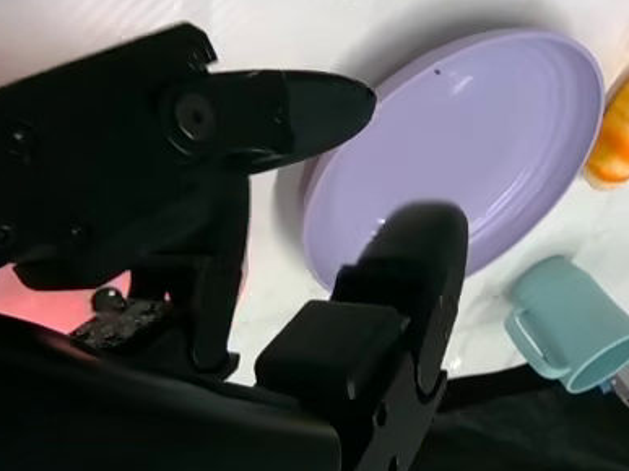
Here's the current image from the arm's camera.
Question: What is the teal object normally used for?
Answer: It is normally used for drinking beverages.

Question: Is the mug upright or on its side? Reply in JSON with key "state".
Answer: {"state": "on its side"}

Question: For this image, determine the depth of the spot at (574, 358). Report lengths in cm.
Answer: I'd say 48.4 cm.

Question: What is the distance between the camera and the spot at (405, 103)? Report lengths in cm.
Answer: That's 34.0 cm.

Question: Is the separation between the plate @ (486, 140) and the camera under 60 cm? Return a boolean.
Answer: true

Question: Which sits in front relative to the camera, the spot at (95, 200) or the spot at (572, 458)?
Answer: the spot at (95, 200)

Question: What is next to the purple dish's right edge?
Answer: An orange and yellow object is next to the right edge of the purple dish.

